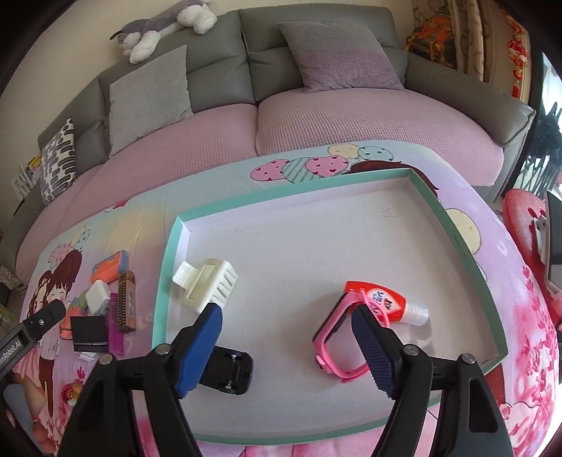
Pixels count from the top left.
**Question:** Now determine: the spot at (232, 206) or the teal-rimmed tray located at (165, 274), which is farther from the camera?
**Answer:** The spot at (232, 206)

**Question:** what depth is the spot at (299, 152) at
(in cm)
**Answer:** Approx. 33.6 cm

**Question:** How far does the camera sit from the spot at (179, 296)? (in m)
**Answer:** Approx. 0.203 m

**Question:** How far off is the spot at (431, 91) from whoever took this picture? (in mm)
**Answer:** Approx. 549 mm

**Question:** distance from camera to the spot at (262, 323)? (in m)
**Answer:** Approx. 0.176 m

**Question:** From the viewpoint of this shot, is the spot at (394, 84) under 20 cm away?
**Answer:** No

